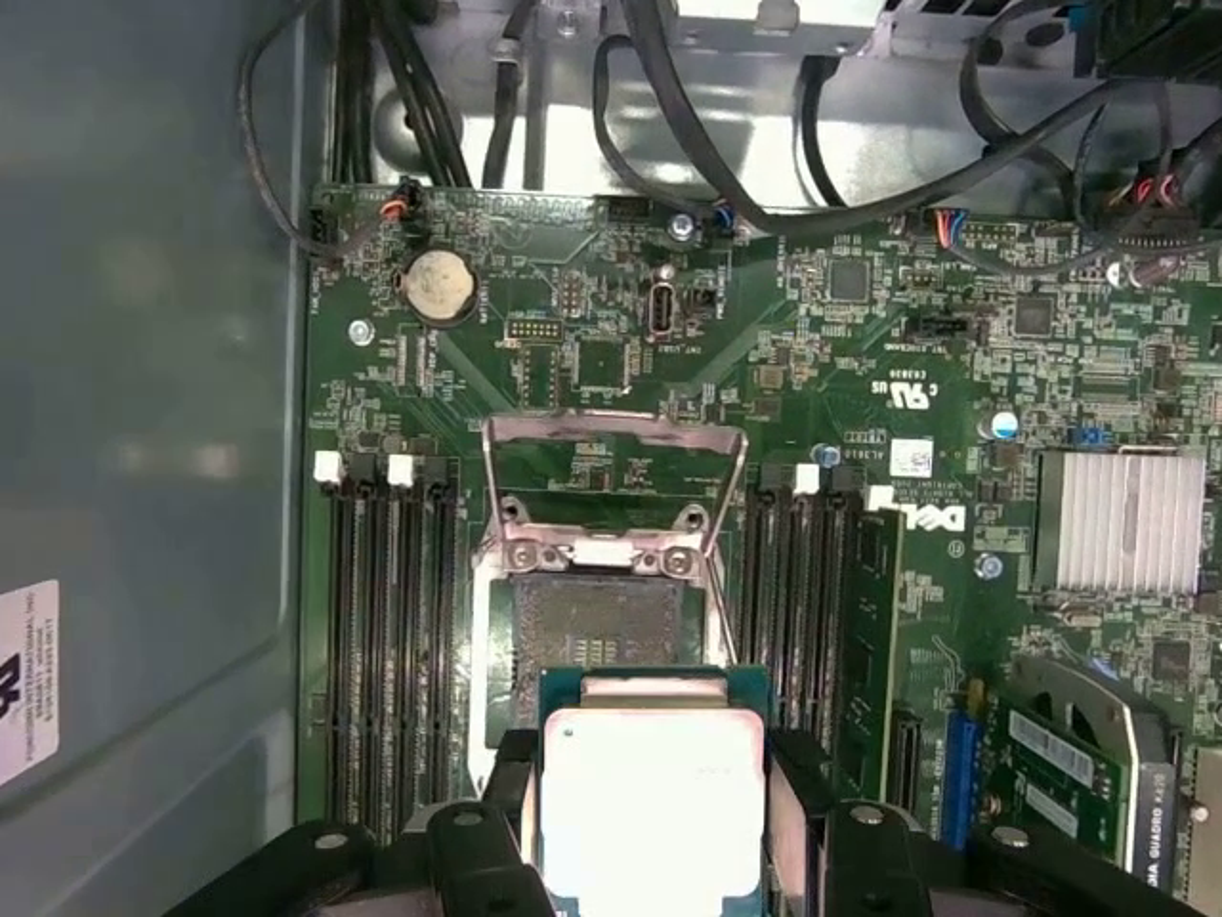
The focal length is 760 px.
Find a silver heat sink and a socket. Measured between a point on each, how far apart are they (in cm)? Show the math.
Silver heat sink: pixel (1127, 522), depth ≈ 22.6 cm
Socket: pixel (594, 642), depth ≈ 23.0 cm
Gap across the image ≈ 16.5 cm
Depth gap = 23.0 - 22.6 = 0.4 cm
Straight-line distance = √(gap across the image² + depth gap²) = √(16.5² + 0.4²) = 16.5 cm
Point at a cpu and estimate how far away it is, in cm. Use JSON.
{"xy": [655, 799], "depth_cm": 14.6}
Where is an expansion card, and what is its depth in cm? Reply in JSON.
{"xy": [1108, 767], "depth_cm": 17.2}
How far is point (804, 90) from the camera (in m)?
0.24
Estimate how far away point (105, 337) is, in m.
0.14
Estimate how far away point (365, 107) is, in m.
0.24
